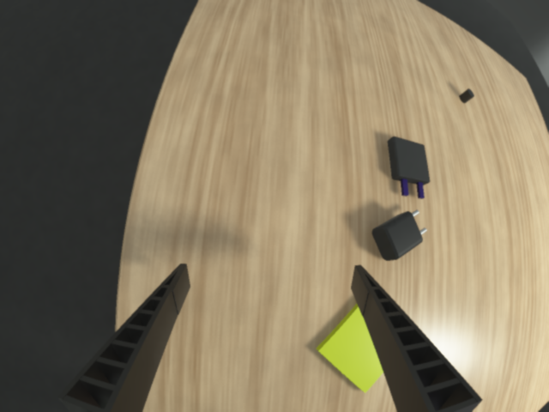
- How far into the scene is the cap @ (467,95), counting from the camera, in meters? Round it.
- 0.31 m
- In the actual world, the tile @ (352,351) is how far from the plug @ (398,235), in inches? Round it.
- 4 in
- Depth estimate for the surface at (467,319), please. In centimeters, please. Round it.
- 23 cm
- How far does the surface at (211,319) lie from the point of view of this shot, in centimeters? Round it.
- 18 cm
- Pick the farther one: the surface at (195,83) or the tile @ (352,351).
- The surface at (195,83)
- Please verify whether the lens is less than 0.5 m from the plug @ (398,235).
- Yes
